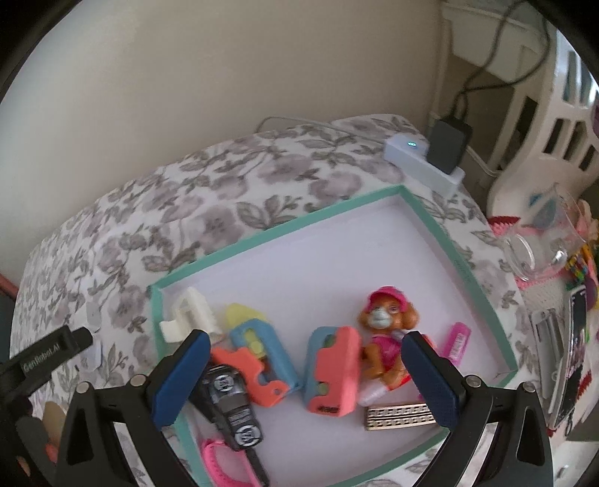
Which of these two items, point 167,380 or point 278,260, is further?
point 278,260

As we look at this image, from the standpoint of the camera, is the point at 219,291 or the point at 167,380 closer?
the point at 167,380

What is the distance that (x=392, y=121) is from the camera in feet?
1.127

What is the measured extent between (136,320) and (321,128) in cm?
40.2

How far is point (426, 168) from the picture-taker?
0.814 ft

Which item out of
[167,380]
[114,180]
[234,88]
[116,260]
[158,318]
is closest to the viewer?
[167,380]

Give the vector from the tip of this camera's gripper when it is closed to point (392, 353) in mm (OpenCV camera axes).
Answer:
(60, 26, 14)

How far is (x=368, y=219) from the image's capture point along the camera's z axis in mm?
241

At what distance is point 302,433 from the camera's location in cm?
15.3

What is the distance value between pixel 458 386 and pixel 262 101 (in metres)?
0.455

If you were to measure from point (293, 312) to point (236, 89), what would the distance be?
38.0 cm

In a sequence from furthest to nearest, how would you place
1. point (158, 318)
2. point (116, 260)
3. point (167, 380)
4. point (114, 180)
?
point (114, 180) → point (116, 260) → point (158, 318) → point (167, 380)

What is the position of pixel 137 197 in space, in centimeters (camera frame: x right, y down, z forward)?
(-30.4, -12.3, 33.0)

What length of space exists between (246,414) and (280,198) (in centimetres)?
23.0

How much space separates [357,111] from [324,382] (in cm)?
46.1

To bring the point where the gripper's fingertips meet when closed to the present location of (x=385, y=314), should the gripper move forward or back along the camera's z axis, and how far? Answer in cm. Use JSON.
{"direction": "forward", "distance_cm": 3.0}

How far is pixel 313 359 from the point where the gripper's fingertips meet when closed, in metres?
0.051

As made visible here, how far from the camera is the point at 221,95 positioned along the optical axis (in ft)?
1.013

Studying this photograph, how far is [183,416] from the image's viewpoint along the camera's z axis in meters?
0.151

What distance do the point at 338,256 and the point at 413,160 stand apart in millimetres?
172

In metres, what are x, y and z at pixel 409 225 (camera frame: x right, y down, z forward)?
(0.117, -0.043, 0.234)

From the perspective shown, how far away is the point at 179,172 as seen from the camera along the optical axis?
33.9 cm

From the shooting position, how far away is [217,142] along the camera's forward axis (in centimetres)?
38.7

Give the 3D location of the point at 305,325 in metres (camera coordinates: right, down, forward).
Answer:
(0.002, 0.054, 0.197)

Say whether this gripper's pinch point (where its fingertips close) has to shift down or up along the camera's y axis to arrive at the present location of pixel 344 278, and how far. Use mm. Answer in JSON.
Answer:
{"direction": "up", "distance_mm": 23}

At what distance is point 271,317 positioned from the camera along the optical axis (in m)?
0.204

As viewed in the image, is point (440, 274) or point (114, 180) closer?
point (440, 274)
